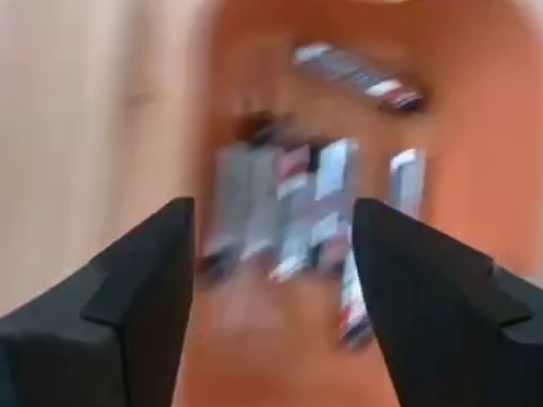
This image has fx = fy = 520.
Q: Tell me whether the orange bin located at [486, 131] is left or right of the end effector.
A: right
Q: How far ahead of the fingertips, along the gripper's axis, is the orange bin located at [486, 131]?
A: 0.070 m
